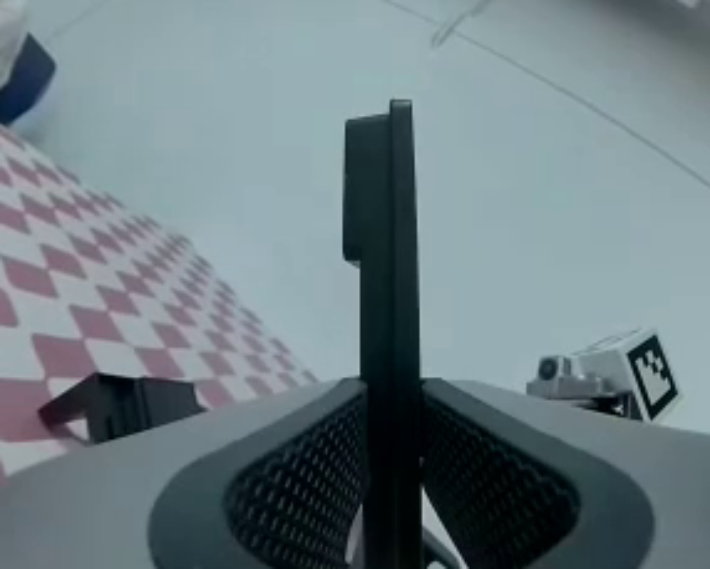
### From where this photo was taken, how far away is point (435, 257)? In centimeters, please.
It's about 117.4 centimeters away.

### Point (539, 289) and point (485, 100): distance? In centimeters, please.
About 72.3 centimeters apart.

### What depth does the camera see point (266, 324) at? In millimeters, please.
Around 1240 millimeters.

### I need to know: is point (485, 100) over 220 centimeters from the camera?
no

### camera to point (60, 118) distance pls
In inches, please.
63.3 inches, roughly.

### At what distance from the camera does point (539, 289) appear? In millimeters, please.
That's 1100 millimeters.

